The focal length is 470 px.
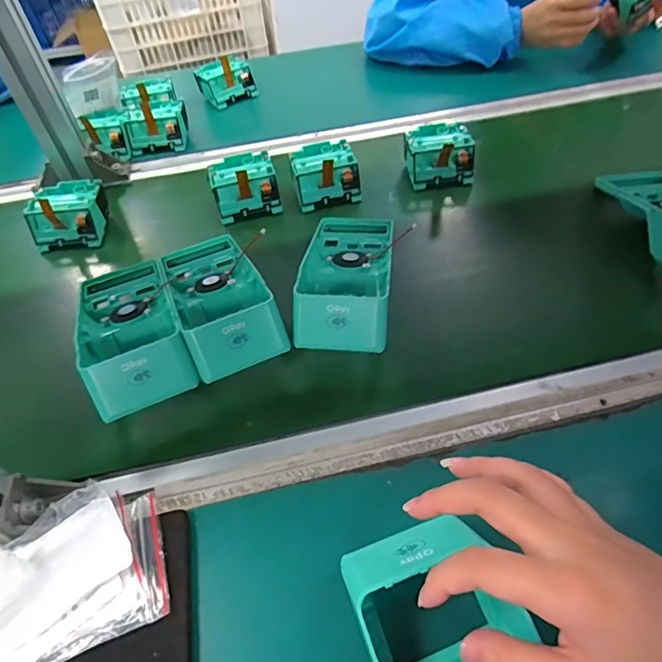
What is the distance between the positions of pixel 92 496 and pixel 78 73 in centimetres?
55.0

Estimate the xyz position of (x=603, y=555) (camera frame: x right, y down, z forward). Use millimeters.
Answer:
(112, 92, 193)

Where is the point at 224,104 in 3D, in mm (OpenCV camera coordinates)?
(-163, -345, 717)

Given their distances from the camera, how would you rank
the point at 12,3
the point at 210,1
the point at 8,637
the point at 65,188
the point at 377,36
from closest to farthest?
1. the point at 8,637
2. the point at 12,3
3. the point at 65,188
4. the point at 377,36
5. the point at 210,1

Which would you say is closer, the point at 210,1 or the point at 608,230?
the point at 608,230

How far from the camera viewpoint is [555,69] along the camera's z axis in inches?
29.07

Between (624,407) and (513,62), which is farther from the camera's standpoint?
(513,62)

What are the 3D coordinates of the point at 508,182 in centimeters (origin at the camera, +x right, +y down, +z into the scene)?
(34.9, -29.1, 92.3)

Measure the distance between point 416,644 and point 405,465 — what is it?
0.354ft

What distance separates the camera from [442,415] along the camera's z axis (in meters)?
0.368

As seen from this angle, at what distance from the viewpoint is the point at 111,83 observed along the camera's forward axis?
25.03 inches

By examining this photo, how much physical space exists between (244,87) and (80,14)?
2139 millimetres

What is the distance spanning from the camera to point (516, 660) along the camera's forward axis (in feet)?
0.645

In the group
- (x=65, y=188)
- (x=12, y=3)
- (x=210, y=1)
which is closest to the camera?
(x=12, y=3)

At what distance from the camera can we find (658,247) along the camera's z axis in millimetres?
446

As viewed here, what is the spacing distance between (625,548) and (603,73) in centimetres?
79.0

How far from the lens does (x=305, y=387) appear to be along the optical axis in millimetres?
404

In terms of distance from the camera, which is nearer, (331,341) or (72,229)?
(331,341)

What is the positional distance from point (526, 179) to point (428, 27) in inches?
13.26

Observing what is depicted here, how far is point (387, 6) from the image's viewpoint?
2.393 ft

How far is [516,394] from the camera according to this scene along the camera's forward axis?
14.81 inches

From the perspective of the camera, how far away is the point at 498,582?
192 mm

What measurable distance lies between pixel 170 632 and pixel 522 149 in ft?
2.869
